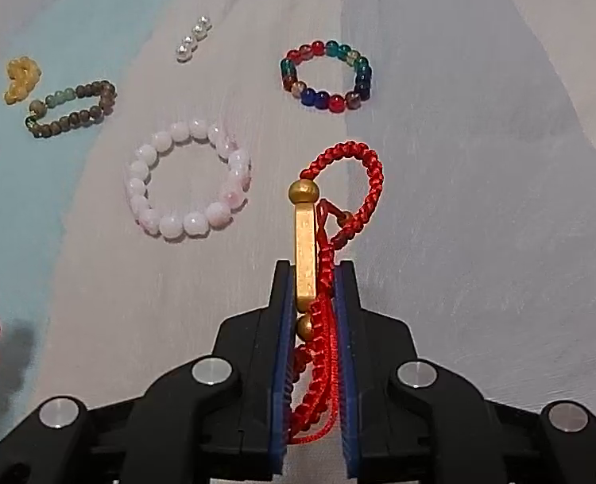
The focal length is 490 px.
**Question:** what depth is the surface at (19, 68) at
**Answer:** approximately 33.6 centimetres

**Question:** Which is closer to where the photo was taken from, the surface at (94, 17) or the surface at (284, 84)?
**Answer:** the surface at (284, 84)

**Question:** For this image, is the surface at (372, 404) less than 10 centimetres away from the camera? True or false?
**Answer:** true

**Question:** The surface at (159, 319) closer than 43 centimetres to the lens? True or false?
**Answer:** true

**Question:** Of the surface at (557, 435) and the surface at (51, 156), which one is farther from the camera?
**Answer:** the surface at (51, 156)

**Question:** Using depth, how far is the surface at (51, 156) from the surface at (94, 17)?
**Answer:** approximately 18.7 centimetres

**Question:** In the actual world, the surface at (372, 404) is how far from the surface at (284, 84)?
**Answer:** approximately 25.2 centimetres

